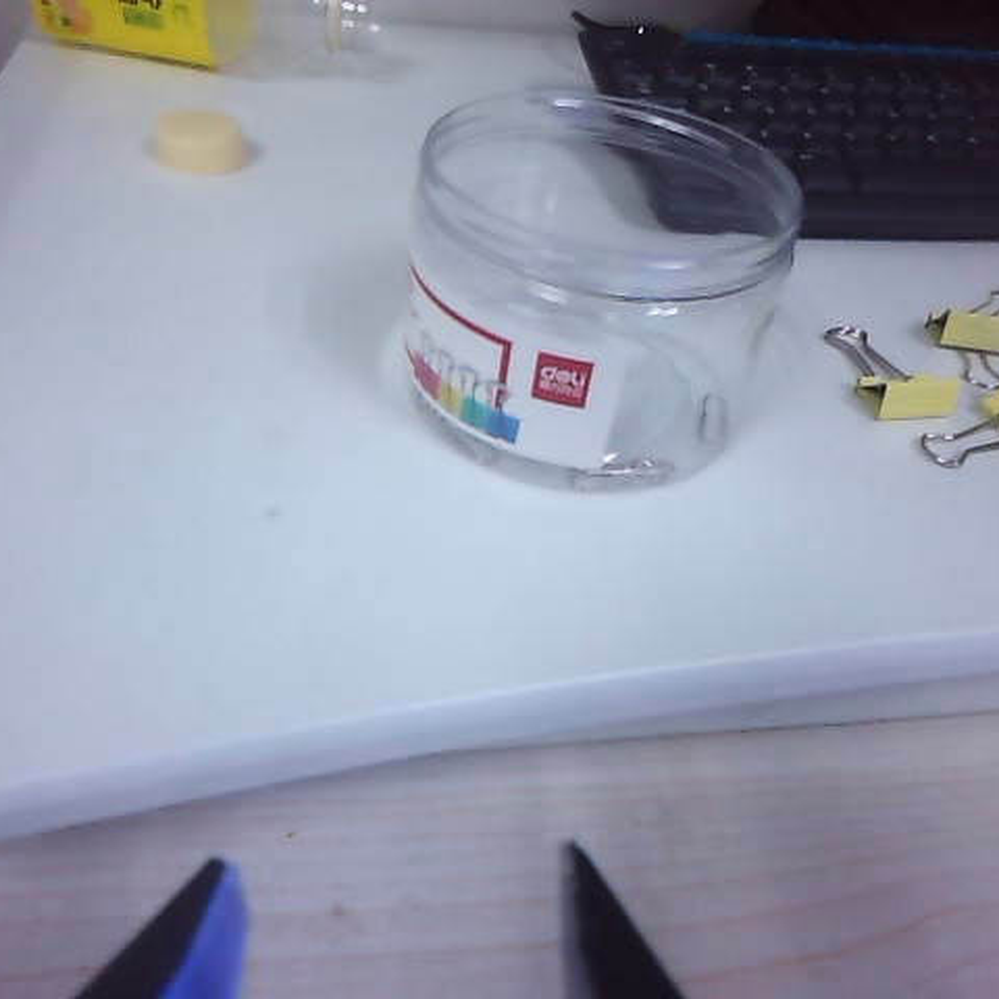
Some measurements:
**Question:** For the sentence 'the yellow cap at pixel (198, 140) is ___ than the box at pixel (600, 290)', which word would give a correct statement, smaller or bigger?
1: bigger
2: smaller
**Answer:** 2: smaller

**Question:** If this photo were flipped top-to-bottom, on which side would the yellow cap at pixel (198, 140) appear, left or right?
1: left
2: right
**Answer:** 1: left

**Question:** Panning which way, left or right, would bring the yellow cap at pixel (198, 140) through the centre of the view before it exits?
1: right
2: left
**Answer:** 2: left

